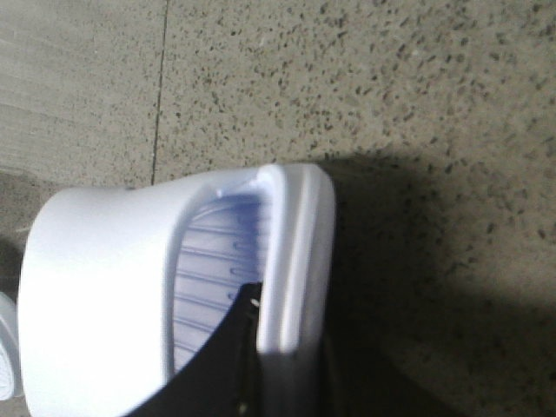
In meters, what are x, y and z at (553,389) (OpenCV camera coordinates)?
(0.060, 0.041, 0.092)

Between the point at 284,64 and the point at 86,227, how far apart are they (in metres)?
0.094

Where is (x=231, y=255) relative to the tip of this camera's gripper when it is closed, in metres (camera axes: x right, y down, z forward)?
(-0.017, -0.013, 0.022)

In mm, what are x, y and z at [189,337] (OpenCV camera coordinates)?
(-30, 48, 150)

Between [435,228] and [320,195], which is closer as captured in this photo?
[320,195]

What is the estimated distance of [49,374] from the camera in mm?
136

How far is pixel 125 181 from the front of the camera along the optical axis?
24.9 centimetres

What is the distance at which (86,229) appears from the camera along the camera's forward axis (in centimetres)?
13.4

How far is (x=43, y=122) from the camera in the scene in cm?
37.3

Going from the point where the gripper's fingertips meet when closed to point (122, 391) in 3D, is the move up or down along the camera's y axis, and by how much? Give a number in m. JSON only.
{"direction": "down", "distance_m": 0.023}

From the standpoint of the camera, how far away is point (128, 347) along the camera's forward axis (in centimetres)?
11.8

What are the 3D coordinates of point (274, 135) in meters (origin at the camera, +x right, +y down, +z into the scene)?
(0.000, -0.025, 0.167)

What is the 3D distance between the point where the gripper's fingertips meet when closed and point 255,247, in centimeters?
2.6

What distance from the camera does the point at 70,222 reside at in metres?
0.141

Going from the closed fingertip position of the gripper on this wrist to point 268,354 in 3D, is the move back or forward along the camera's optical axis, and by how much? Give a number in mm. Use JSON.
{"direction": "back", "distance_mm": 36}

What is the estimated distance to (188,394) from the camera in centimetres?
6.7

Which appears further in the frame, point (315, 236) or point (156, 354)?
point (156, 354)

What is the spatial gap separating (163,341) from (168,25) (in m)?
0.189

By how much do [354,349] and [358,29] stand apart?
0.356ft

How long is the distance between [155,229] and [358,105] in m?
0.075

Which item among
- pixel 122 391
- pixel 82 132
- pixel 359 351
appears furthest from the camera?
pixel 82 132

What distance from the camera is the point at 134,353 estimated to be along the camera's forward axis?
117 mm

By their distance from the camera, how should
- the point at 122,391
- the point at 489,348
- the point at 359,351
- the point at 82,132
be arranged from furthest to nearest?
the point at 82,132 → the point at 122,391 → the point at 489,348 → the point at 359,351

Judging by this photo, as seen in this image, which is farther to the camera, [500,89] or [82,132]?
[82,132]

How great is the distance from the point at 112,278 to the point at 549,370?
11.0cm

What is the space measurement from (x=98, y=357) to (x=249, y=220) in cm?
5.9

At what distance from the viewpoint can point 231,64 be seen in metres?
0.193
